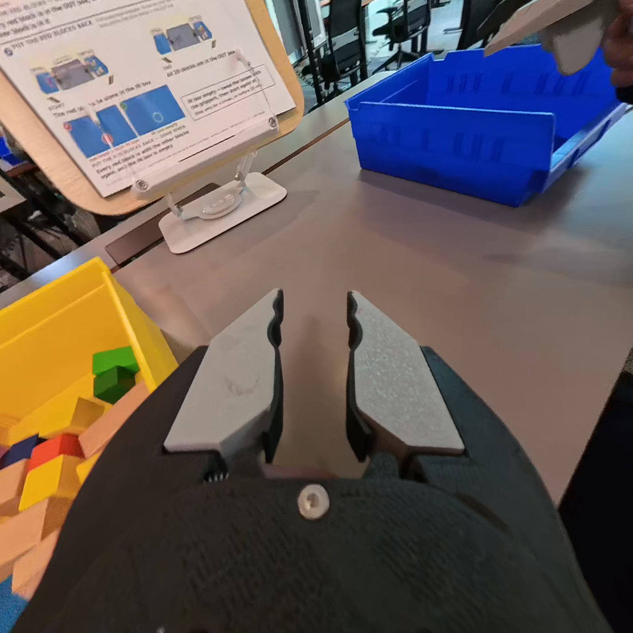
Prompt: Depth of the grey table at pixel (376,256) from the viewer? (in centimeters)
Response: 32.9 centimetres

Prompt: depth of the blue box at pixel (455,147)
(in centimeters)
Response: 32.6 centimetres

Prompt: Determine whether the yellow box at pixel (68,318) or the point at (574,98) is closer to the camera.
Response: the yellow box at pixel (68,318)

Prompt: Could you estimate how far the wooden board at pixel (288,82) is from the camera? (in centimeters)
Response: 37.9 centimetres

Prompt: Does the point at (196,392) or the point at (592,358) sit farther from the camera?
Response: the point at (592,358)

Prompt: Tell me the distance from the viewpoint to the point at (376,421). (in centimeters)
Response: 6.8 centimetres

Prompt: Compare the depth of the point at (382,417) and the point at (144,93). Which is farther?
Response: the point at (144,93)

